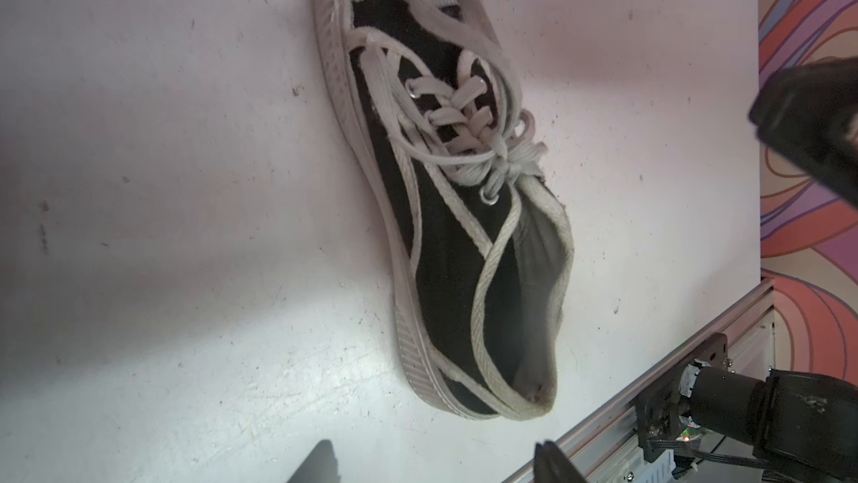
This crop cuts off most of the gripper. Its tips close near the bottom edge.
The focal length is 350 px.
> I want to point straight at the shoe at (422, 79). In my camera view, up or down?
Up
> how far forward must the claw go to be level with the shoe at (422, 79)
117 millimeters
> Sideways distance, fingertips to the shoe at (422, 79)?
4 millimeters left
